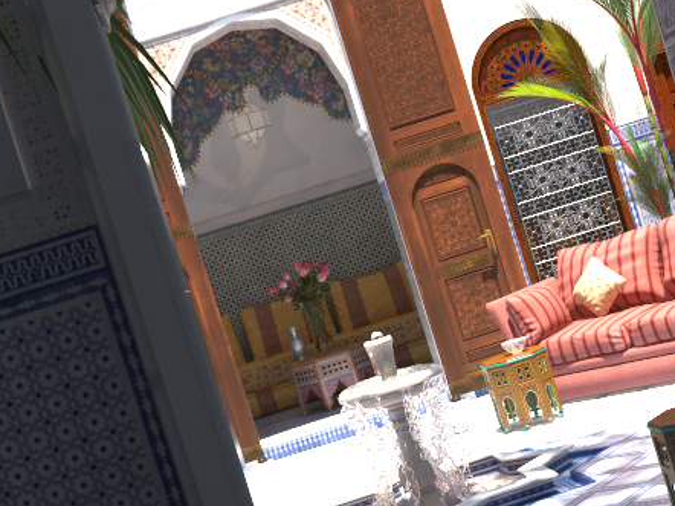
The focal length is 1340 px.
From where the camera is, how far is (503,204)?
24.4ft

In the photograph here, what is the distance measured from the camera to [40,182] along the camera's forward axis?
2.68 metres

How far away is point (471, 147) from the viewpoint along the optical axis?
24.2 feet

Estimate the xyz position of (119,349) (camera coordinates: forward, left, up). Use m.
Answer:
(2.69, 0.44, -0.20)

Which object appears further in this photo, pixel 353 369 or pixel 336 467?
pixel 353 369

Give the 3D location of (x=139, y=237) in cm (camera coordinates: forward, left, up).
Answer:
(241, 36, 3)

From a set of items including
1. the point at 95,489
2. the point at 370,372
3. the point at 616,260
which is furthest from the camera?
the point at 370,372

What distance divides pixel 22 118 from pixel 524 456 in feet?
9.55

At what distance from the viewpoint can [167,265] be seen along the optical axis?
241 cm

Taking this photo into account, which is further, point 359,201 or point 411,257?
point 359,201

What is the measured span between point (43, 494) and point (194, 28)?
4.97 m

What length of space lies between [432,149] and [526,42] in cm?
80

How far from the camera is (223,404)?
2.53 meters

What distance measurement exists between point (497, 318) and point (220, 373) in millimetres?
1638

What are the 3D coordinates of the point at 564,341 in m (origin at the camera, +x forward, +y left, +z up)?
(6.23, -1.05, -0.41)

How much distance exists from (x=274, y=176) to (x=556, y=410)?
4054 mm

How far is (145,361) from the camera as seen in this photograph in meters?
2.70

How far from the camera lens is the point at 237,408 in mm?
7231

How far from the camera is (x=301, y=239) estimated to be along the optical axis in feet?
31.7

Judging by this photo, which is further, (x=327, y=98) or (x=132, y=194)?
(x=327, y=98)

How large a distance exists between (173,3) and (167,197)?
3.45ft

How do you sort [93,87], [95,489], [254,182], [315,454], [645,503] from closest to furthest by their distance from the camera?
[93,87] < [95,489] < [645,503] < [315,454] < [254,182]

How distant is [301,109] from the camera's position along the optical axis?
382 inches
